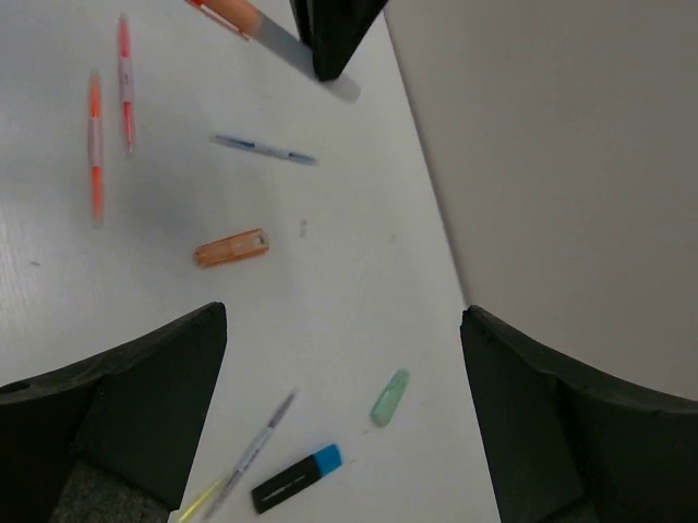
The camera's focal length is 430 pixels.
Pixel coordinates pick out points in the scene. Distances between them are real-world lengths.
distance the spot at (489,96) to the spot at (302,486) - 60.2 cm.
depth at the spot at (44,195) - 34.8 cm.
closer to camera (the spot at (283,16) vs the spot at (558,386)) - The spot at (558,386).
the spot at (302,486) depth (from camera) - 43.2 cm.
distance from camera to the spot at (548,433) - 8.0 cm.
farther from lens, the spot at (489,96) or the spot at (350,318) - The spot at (489,96).
